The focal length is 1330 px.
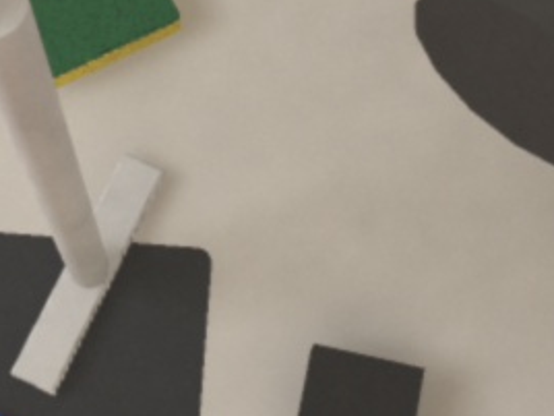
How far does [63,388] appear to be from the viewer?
2.773 ft

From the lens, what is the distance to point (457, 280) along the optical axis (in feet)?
2.879

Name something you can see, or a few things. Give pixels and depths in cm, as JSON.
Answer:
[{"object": "box", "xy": [358, 404], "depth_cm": 82.1}]

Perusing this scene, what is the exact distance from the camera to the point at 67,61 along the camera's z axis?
874mm

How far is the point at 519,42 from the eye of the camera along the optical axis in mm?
515
